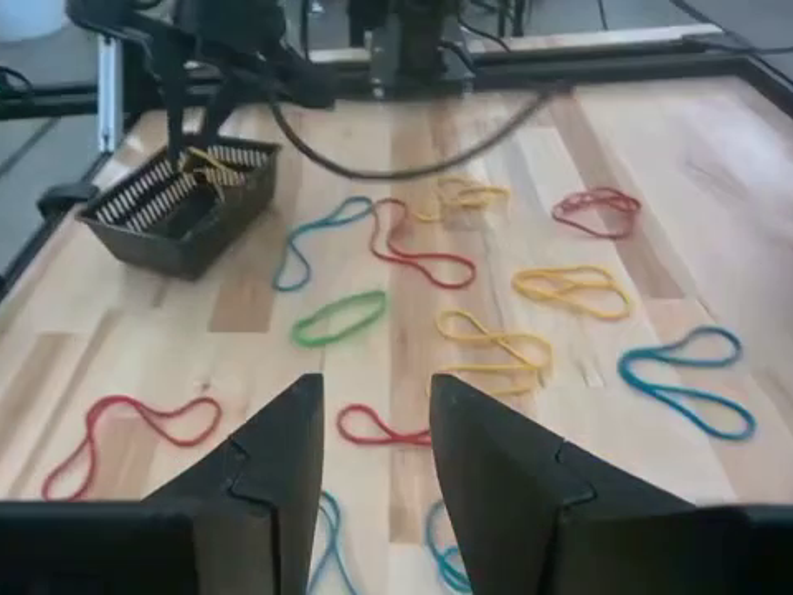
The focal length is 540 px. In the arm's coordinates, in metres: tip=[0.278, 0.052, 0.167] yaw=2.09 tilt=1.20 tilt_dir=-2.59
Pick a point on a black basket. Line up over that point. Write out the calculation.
Black basket: pixel (162, 220)
Going straight down, the gripper lands: below the image
Gap right in the image ≈ -0.180 m
Gap up in the image ≈ 0.348 m
Image right, in the arm's axes = (cos(yaw), sin(yaw)) = (cos(2.09), sin(2.09)) = (-0.496, 0.868)
Image up, in the arm's axes = (-sin(yaw), cos(yaw)) = (-0.868, -0.496)
Move = gap right * image right + gap up * image up = -0.180 * (-0.496, 0.868) + 0.348 * (-0.868, -0.496) = (-0.213, -0.329) m
New position = tip + move = (0.278, 0.052) + (-0.213, -0.329) = (0.065, -0.277) m
Distance to move = sqrt((-0.213)^2 + (-0.329)^2) = 0.392 m
Lined up before the move (within 0.02 m)? 0.392 >= 0.02, so no
